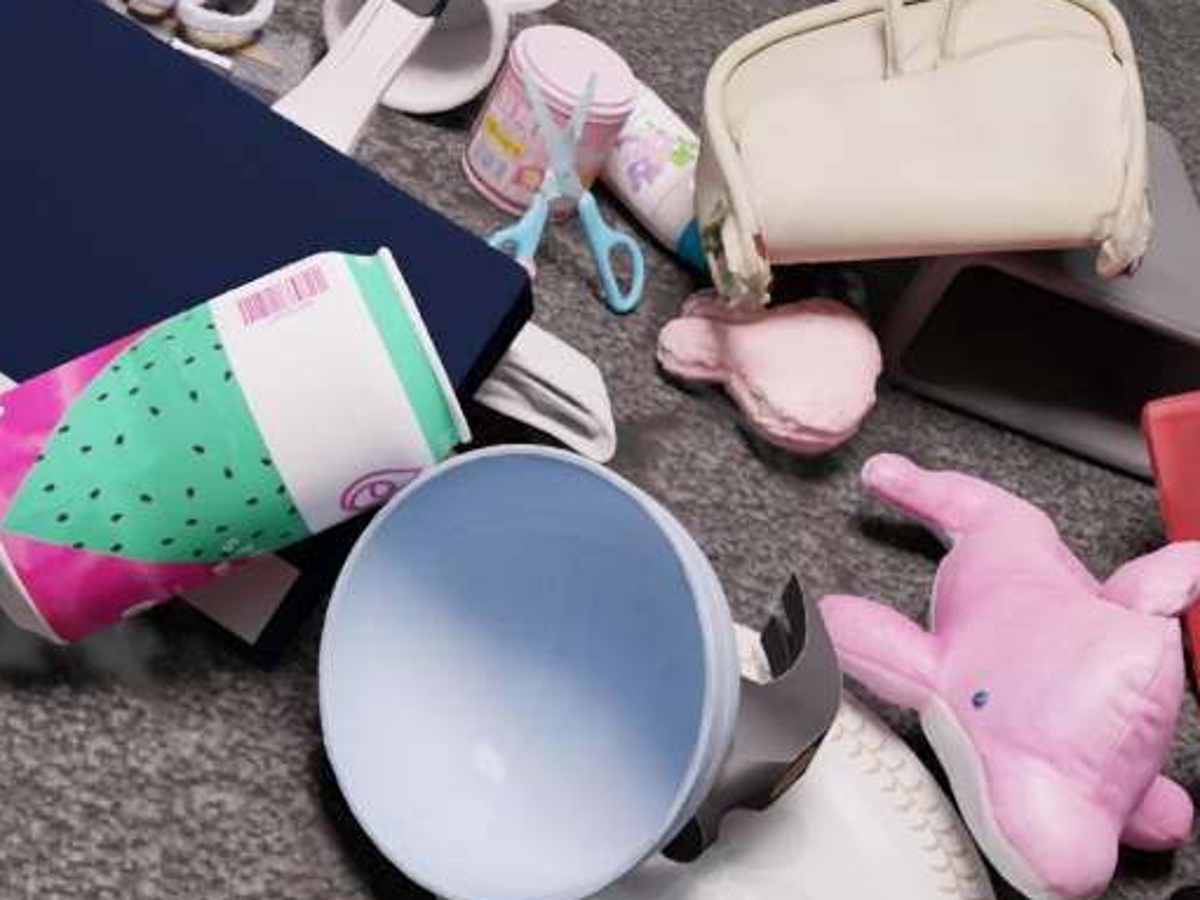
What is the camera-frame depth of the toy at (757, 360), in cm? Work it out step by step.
Edge pixels: (656, 359), (881, 359)
Real span parallel to the image plane ≈ 10.7 cm
Span in the image = 881 − 656 = 225 px
Focal length ≈ 2150 px
Distance from the camera = focal length × real span / span in the image = 2150 × 10.7 / 225 = 102.2 cm
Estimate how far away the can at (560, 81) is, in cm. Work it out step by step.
Edge pixels: (590, 34), (508, 211)
Real span parallel to the image plane ≈ 9.7 cm
Span in the image = √((590 − 508)² + (211 − 34)²) = 195 px
Distance from the camera = focal length × real span / span in the image = 2150 × 9.7 / 195 = 106.9 cm
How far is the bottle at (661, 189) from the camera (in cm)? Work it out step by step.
Edge pixels: (641, 83), (702, 272)
Real span parallel to the image plane ≈ 10.1 cm
Span in the image = √((702 − 641)² + (272 − 83)²) = 199 px
Distance from the camera = focal length × real span / span in the image = 2150 × 10.1 / 199 = 109.1 cm
